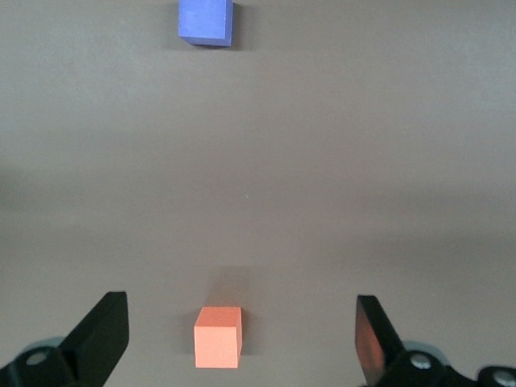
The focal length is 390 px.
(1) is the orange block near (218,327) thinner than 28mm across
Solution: no
